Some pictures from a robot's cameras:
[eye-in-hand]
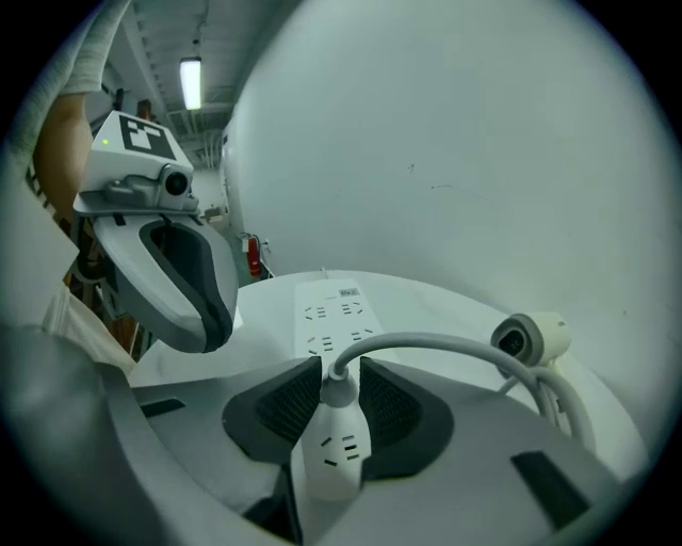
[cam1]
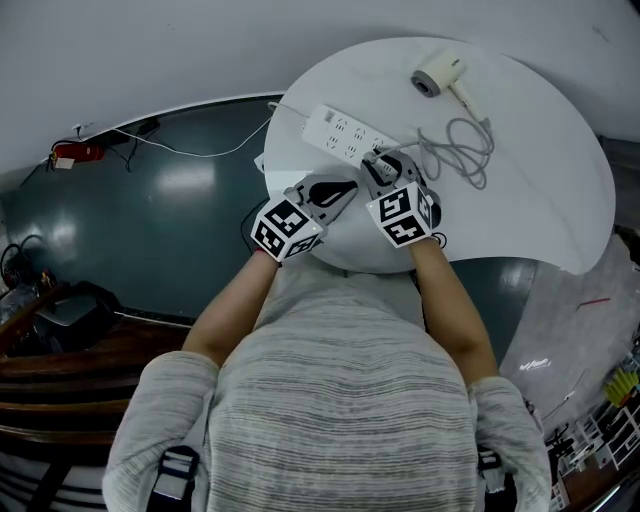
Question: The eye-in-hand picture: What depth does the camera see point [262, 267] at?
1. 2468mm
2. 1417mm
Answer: 2.

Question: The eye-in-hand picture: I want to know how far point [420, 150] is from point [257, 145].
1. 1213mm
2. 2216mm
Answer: 1.

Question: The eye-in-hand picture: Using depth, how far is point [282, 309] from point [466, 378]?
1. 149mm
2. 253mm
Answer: 2.

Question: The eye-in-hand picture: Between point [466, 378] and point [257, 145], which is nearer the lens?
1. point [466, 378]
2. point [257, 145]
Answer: 1.

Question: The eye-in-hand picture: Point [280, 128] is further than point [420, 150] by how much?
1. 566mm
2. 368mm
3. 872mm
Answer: 2.

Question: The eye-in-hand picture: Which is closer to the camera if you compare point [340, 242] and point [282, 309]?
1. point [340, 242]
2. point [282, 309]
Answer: 2.

